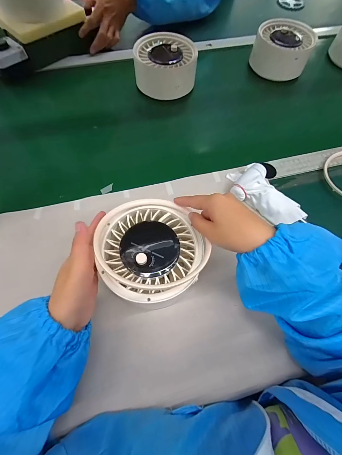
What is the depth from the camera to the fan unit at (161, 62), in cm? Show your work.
Edge pixels: (165, 32), (165, 101)
Real size parallel to the image plane ~ 16.3 cm
Apparent size = 101 - 32 = 69 px
Focal length ~ 220 px
Distance from the camera = focal length * real size / apparent size = 220 * 16.3 / 69 = 52.0 cm
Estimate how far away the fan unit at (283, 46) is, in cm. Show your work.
Edge pixels: (293, 19), (273, 81)
Real size parallel to the image plane ~ 16.5 cm
Apparent size = sqrt((293 - 273)**2 + (81 - 19)**2) = 65 px
Distance from the camera = focal length * real size / apparent size = 220 * 16.5 / 65 = 55.8 cm
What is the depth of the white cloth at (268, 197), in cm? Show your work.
Edge pixels: (227, 174), (306, 222)
Real size parallel to the image plane ~ 16.2 cm
Apparent size = sqrt((306 - 227)**2 + (222 - 174)**2) = 92 px
Distance from the camera = focal length * real size / apparent size = 220 * 16.2 / 92 = 38.7 cm
